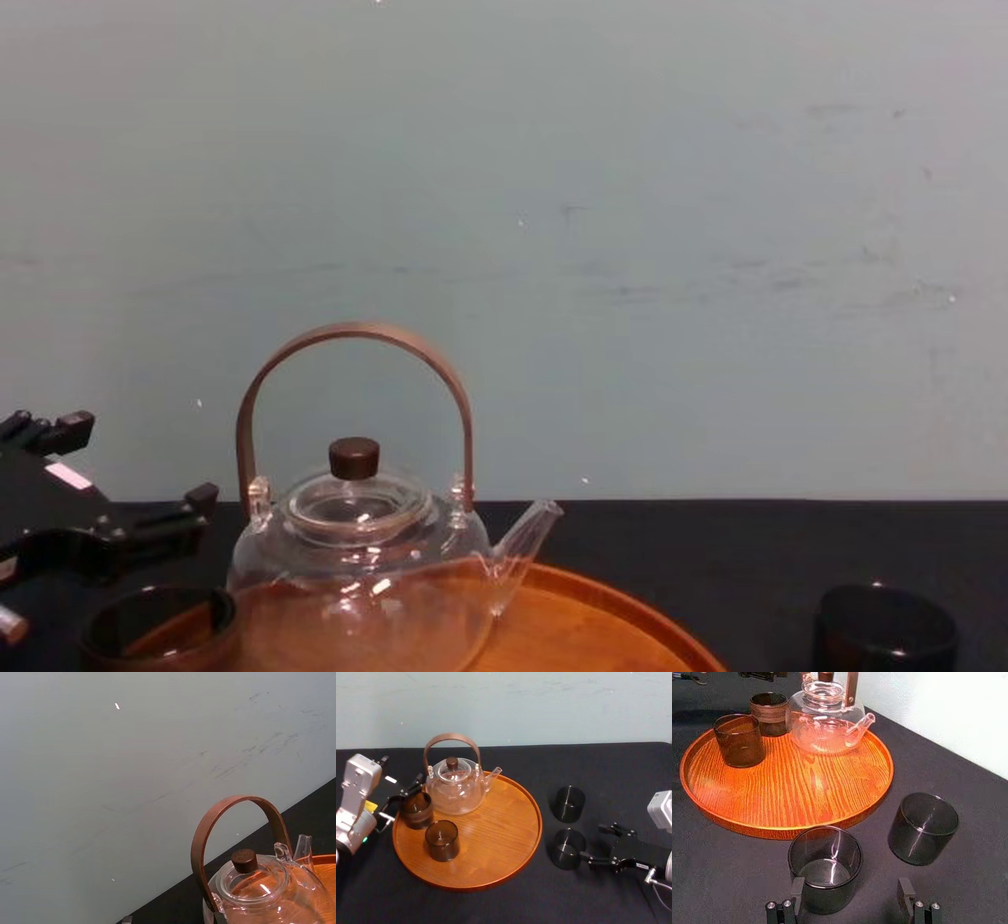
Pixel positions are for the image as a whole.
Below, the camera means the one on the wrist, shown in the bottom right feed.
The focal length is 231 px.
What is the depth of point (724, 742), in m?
0.330
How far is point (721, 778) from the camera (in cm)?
34.0
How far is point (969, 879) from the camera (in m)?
0.261
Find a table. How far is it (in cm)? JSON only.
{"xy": [983, 893], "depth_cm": 24.9}
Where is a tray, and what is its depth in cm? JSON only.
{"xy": [783, 795], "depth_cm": 32.7}
